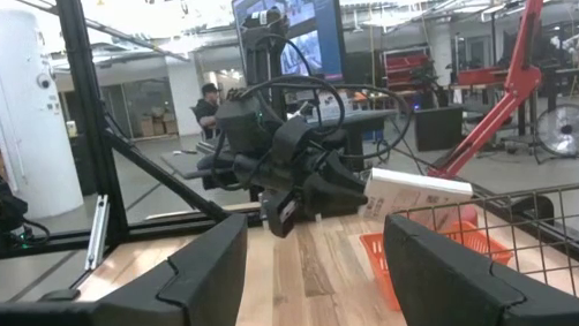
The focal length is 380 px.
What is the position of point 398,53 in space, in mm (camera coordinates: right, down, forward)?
(1249, -1256, 4324)

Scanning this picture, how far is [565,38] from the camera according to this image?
13.250 ft

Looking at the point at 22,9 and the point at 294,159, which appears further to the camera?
the point at 22,9

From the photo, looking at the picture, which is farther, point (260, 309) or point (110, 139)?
point (110, 139)

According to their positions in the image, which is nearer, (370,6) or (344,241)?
(344,241)

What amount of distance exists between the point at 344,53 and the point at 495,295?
1.158 meters

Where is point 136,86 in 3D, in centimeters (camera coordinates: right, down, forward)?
(-179.5, -89.3, 436.2)

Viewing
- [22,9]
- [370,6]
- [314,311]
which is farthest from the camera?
[370,6]

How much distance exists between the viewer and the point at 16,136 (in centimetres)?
334.9

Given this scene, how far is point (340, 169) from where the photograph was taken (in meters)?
0.485

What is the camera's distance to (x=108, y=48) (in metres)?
4.265

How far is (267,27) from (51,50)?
3797mm

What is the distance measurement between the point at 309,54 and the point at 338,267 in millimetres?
860

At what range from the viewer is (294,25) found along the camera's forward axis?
1258 mm

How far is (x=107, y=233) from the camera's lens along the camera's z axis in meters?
0.736

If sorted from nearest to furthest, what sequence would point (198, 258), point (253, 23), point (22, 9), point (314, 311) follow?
1. point (198, 258)
2. point (314, 311)
3. point (253, 23)
4. point (22, 9)

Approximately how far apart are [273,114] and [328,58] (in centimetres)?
74.0

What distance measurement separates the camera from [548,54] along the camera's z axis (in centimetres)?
408.9

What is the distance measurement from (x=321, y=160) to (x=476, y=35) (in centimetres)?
462.2

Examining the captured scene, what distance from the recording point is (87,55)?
0.699 m

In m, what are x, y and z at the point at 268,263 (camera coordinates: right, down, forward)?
(-0.034, 0.158, 0.591)

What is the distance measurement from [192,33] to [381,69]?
2.240 metres

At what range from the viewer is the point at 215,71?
14.599ft
